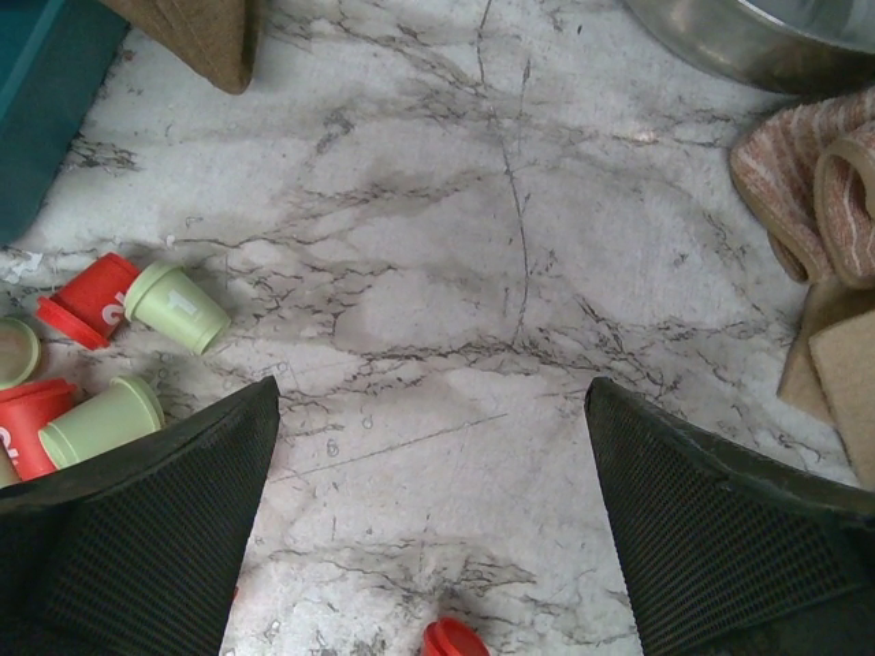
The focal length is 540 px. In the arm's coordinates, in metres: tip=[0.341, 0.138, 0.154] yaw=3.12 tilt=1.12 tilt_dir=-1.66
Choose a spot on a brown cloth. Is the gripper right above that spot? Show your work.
Brown cloth: pixel (211, 34)
Where the gripper would land: (399, 428)
Offset right in the image ≈ -0.098 m
Offset up in the image ≈ 0.188 m
Image right, in the arm's axes = (cos(yaw), sin(yaw)) = (cos(3.12), sin(3.12)) = (-1.000, 0.022)
Image up, in the arm's axes = (-sin(yaw), cos(yaw)) = (-0.022, -1.000)
Move = offset right × image right + offset up × image up = -0.098 × (-1.000, 0.022) + 0.188 × (-0.022, -1.000) = (0.094, -0.190) m
Target = tip + move = (0.341, 0.138) + (0.094, -0.190) = (0.435, -0.052) m
Distance to move = √(0.094² + (-0.190)²) = 0.212 m
Lined up (within 0.02 m)? 0.212 ≥ 0.02, so no
